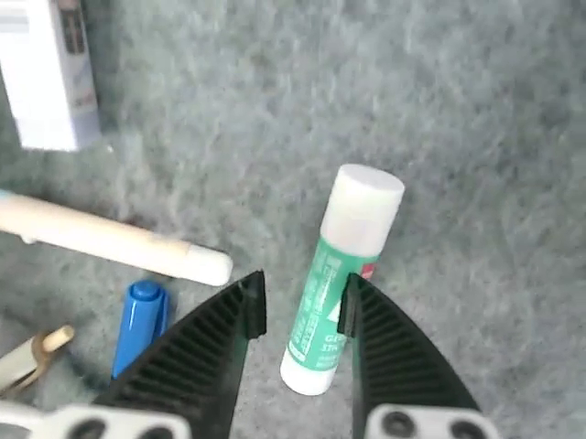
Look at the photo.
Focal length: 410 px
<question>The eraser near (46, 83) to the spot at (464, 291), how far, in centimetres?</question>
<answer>14.4 centimetres.</answer>
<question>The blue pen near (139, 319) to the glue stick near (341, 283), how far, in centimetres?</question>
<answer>7.1 centimetres.</answer>
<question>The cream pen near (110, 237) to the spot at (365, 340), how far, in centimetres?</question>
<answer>8.8 centimetres.</answer>
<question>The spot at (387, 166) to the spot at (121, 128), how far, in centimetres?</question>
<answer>8.2 centimetres.</answer>
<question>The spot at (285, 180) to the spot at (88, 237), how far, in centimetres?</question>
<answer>6.6 centimetres.</answer>
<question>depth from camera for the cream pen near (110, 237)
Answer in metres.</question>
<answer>0.134 metres.</answer>
